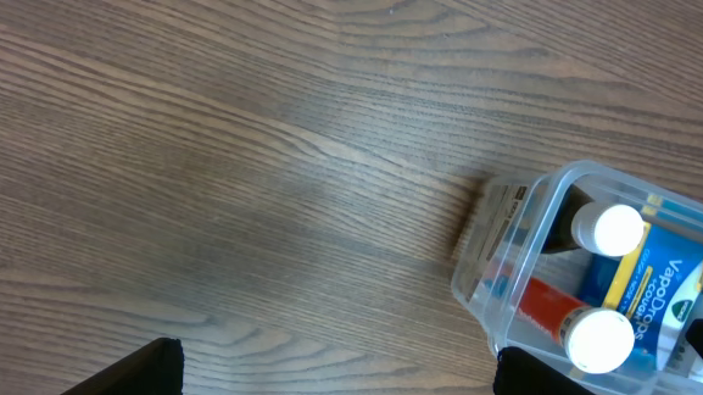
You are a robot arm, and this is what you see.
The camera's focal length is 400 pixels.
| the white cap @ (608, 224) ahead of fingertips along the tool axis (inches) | 4.8 |
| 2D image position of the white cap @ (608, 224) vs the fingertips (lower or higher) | higher |
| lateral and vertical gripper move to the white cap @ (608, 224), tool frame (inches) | 5.8 right, 1.0 down |
